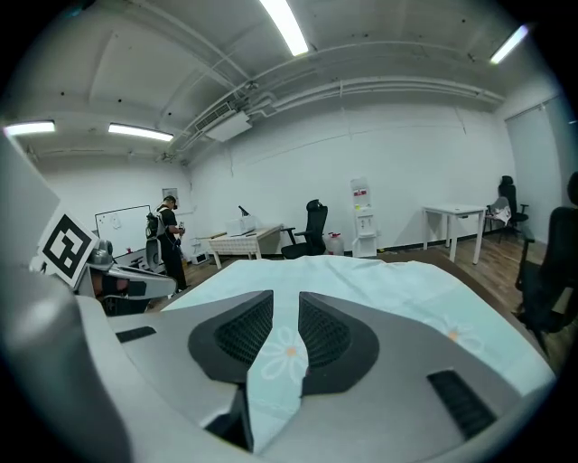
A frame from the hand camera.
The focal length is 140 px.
Operator: Am I right that the flat tablecloth at x=378, y=279 is closer to the camera than the surface at x=286, y=202, or not? Yes or no?
Robot: yes
Operator: Quick one: depth of the surface at x=254, y=143?
Robot: 263 cm
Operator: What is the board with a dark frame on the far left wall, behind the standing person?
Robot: A whiteboard
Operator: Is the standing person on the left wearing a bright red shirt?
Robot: No
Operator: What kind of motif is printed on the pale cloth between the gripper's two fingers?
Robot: Flower
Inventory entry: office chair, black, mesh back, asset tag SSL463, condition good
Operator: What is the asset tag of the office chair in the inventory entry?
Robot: SSL463
Operator: How much extra depth does the surface at x=210, y=212 have over the surface at x=193, y=288?
Robot: 287 cm
Operator: Distance, the surface at x=286, y=202 to the flat tablecloth at x=378, y=279?
Robot: 232 cm
